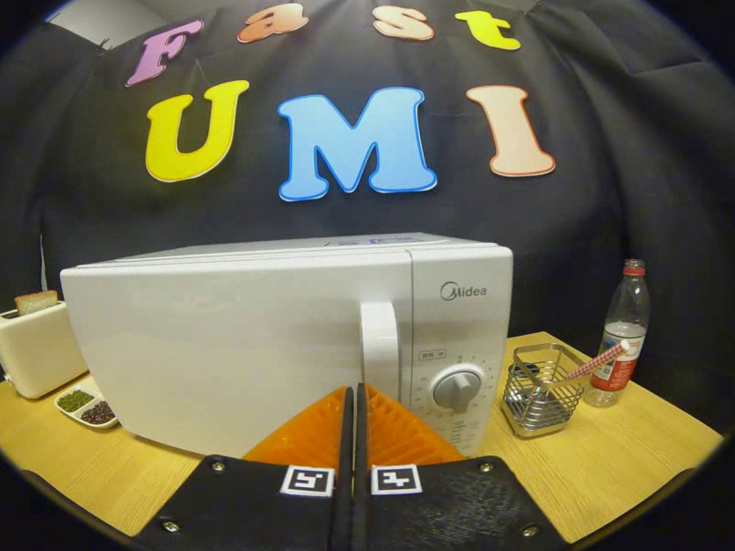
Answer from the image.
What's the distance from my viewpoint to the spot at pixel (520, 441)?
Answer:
approximately 0.241 m
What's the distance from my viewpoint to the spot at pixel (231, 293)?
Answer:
approximately 0.164 m
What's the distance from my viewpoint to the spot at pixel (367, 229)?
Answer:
approximately 0.592 m
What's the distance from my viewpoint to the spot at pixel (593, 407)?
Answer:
approximately 0.259 m
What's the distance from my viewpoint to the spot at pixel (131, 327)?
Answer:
approximately 0.169 m
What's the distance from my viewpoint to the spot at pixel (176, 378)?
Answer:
approximately 0.177 m
